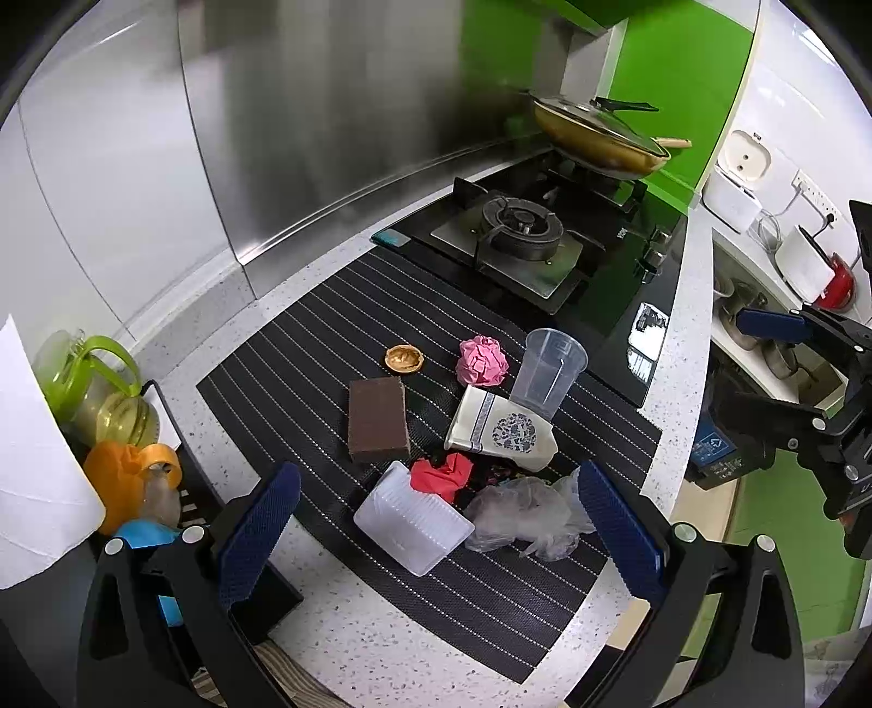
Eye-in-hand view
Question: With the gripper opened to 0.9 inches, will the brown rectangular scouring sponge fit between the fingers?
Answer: no

